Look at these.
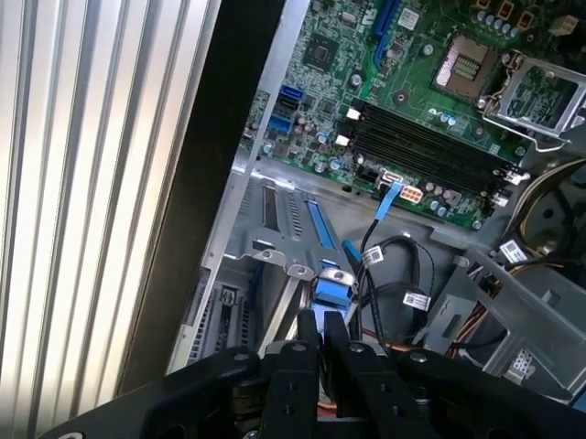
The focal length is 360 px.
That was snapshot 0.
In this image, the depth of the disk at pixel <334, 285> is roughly 17.9cm.
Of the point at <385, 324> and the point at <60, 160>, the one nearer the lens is the point at <60, 160>.
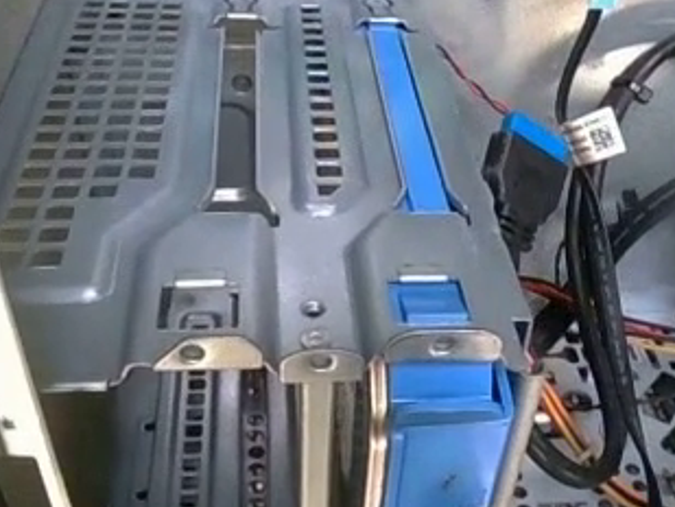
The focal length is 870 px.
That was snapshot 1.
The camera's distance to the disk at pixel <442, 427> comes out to 13.9cm.
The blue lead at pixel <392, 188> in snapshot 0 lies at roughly 29.0cm from the camera.
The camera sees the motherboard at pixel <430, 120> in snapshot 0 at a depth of 29.3cm.
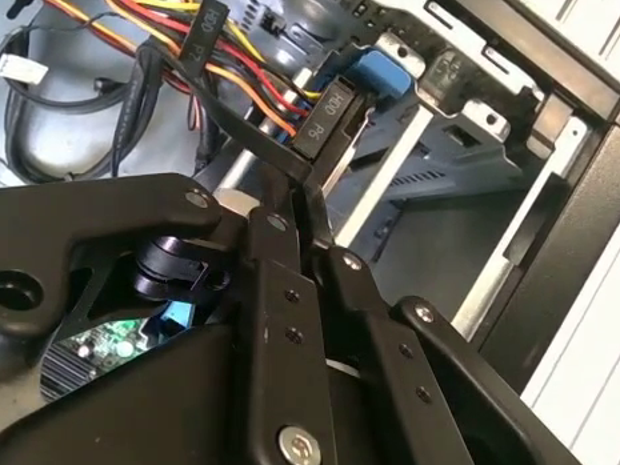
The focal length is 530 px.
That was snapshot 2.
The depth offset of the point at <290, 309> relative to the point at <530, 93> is -7.8cm.
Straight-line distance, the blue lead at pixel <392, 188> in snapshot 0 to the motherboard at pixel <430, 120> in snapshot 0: 6.5cm.
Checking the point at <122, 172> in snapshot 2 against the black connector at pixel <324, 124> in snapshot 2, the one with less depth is the black connector at pixel <324, 124> in snapshot 2.
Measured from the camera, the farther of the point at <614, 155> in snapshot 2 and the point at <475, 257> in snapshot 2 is the point at <475, 257> in snapshot 2.
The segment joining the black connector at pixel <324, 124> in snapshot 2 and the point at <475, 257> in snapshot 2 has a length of 8.2cm.
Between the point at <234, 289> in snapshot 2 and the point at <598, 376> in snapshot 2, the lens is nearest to the point at <234, 289> in snapshot 2.
